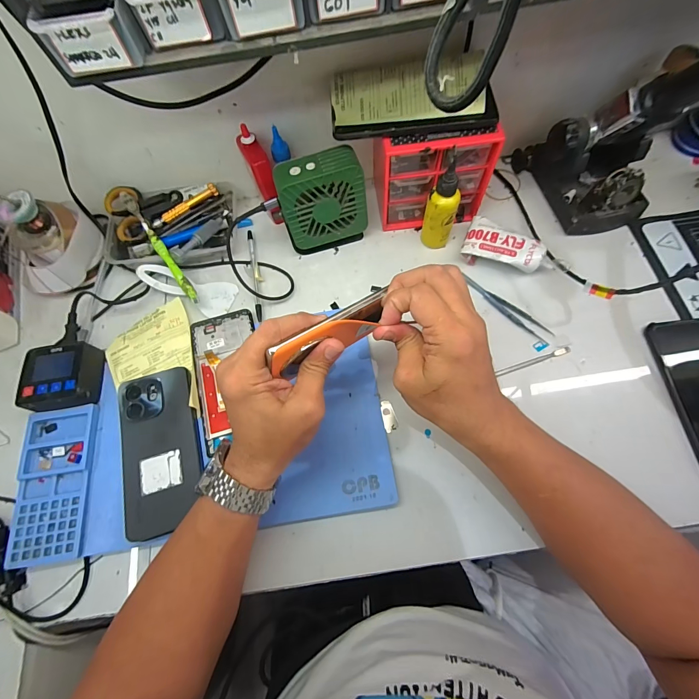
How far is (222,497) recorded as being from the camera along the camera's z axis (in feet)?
0.895

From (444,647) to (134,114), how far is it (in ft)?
2.033

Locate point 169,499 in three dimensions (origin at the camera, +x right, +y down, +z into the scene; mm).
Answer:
(-176, 147, 338)

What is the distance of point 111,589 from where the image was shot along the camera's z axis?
338mm

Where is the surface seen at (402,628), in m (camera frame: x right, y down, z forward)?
(0.052, 0.275, 0.341)

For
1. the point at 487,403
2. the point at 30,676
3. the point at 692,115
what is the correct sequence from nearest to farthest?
the point at 487,403 < the point at 30,676 < the point at 692,115

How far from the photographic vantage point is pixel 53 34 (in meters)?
0.209

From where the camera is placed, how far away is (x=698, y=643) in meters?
0.234

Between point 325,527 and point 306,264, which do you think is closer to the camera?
point 325,527

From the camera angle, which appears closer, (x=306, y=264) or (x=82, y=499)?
(x=82, y=499)

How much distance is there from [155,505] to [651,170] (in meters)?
0.755

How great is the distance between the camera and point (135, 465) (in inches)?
13.75

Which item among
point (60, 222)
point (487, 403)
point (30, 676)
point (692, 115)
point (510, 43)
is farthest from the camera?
point (692, 115)

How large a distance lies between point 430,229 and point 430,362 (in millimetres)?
233

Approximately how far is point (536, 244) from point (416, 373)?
0.260m

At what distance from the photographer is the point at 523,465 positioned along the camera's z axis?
0.858 ft

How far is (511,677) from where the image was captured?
0.293m

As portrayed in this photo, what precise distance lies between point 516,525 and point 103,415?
0.446m

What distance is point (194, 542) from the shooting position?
26.8cm

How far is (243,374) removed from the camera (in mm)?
245

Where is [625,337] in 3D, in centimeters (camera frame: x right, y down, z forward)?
(31.1, -1.4, 38.9)

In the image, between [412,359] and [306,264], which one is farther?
[306,264]

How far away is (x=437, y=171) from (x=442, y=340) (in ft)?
0.808
